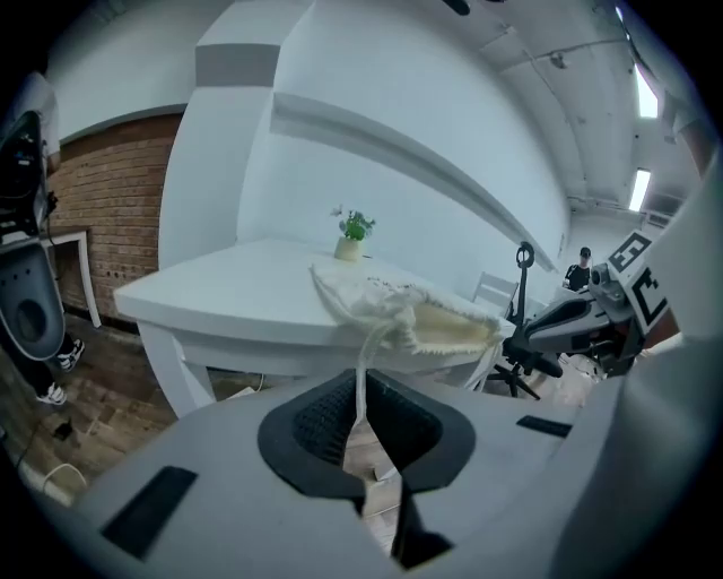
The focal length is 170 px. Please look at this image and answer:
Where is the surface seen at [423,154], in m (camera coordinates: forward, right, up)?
(0.905, 0.404, 0.855)

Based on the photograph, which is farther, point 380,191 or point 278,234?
point 380,191

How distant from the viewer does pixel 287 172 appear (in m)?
0.771

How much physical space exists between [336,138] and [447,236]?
3.490 ft

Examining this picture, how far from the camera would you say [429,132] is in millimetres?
782

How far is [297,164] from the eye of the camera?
0.773 meters

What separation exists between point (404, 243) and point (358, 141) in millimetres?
715

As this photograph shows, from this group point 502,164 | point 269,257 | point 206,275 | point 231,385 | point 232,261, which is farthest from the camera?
point 502,164

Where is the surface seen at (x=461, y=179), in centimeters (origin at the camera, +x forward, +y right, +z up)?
(105.6, 76.4, 81.3)

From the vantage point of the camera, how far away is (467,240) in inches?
53.16

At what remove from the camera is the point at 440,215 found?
1170 mm

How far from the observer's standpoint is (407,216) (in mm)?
1088

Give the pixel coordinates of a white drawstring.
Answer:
(362, 385)

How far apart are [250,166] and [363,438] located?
1.619 meters

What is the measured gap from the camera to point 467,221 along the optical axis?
1.281 m

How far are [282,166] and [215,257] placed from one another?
0.759 meters

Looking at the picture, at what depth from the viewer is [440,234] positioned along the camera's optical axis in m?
1.227

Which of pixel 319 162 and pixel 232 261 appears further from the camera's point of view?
pixel 319 162
